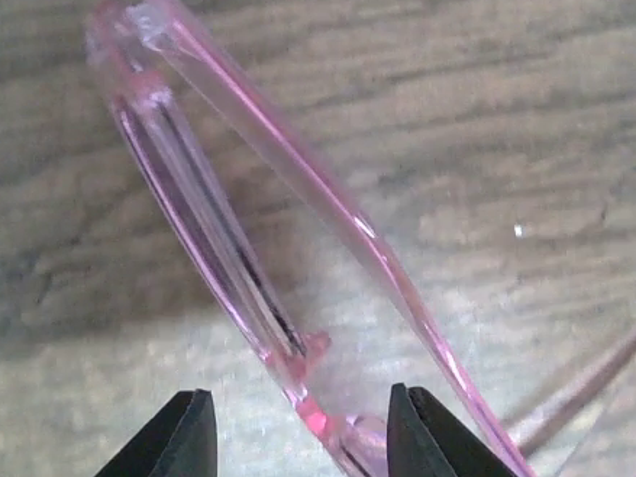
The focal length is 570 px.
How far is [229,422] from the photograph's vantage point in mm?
127

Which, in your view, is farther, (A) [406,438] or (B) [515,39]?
(B) [515,39]

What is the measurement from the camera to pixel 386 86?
0.12 m

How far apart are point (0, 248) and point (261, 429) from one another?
0.07 meters

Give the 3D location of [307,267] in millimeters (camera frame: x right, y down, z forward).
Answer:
(-2, 6, 122)

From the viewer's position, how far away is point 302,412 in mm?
130

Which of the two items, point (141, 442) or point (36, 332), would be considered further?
point (36, 332)

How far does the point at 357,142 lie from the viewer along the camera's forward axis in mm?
118

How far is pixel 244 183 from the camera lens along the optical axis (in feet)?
0.38

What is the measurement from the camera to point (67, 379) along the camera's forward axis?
11.6 cm

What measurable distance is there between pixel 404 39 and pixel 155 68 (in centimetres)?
5.0

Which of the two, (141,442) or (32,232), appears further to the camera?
(32,232)

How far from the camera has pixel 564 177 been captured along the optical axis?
131 millimetres

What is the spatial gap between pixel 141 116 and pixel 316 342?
61 mm

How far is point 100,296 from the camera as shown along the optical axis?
0.11 m

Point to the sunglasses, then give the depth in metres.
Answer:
(332, 202), 0.120 metres

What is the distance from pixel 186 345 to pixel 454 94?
0.255 ft

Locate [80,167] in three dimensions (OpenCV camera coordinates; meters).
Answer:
(-0.046, -0.014, 0.107)
